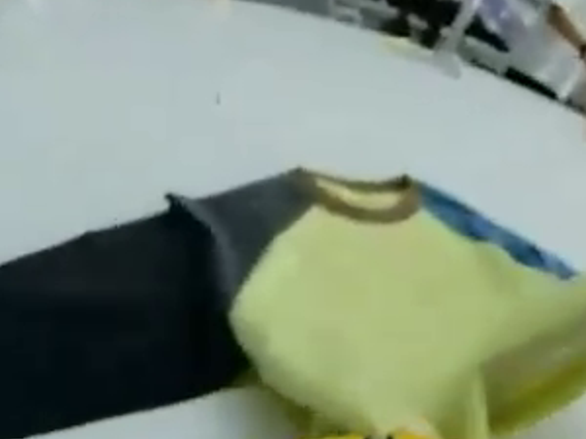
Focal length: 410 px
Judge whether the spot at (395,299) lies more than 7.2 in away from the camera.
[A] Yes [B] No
[A]
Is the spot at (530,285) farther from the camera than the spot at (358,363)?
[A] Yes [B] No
[A]
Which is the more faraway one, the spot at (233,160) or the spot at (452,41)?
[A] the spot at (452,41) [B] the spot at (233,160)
[A]
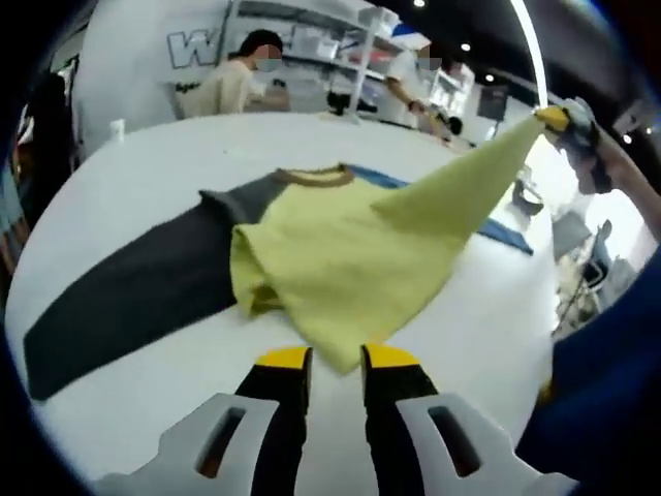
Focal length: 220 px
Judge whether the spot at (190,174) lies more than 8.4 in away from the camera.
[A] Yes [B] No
[A]
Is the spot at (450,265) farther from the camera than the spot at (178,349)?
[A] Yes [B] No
[A]
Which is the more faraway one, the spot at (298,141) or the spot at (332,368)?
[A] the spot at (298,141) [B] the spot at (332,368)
[A]
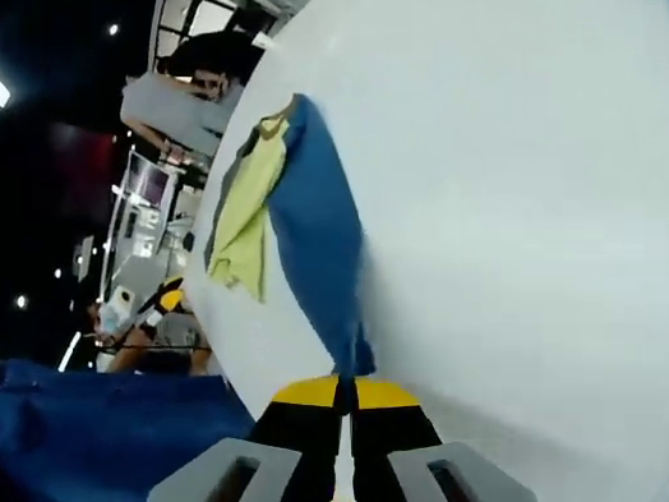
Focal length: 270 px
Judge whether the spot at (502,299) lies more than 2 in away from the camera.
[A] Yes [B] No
[A]
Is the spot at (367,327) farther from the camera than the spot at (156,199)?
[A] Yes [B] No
[B]
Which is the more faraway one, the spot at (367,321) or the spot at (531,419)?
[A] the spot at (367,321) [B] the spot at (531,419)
[A]
